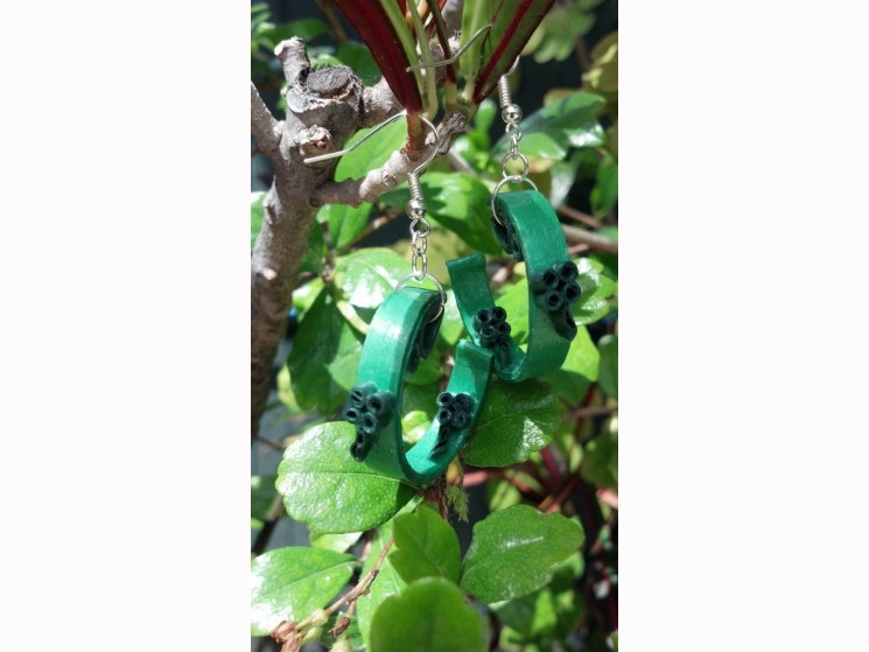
[request] Q: distance between the silver ear wire at [356, 144] and the point at [385, 509]? Use inches.
[reply] 2 in
[request] Q: distance between the green earring dangle at [404, 356] and the ear hook at [417, 218]? Use inches.
[reply] 1 in
[request] Q: distance between the point at [495, 544] and the point at [327, 483]? Use inches.
[reply] 1 in
[request] Q: distance between the rolled paper quilling at [545, 288] and the point at [418, 391]? Use inches.
[reply] 2 in
[request] is the ear hook at [417, 218] closer than 3 in to the camera
[reply] nope
[request] Let me know the depth of the point at [418, 391]. Use inches.
[reply] 7 in
[request] How far away does the silver ear wire at [356, 144] sit from the point where this was shot? Use inches.
[reply] 6 in
[request] camera to the green earring dangle at [404, 356] distance pls
Use inches.
[reply] 6 in
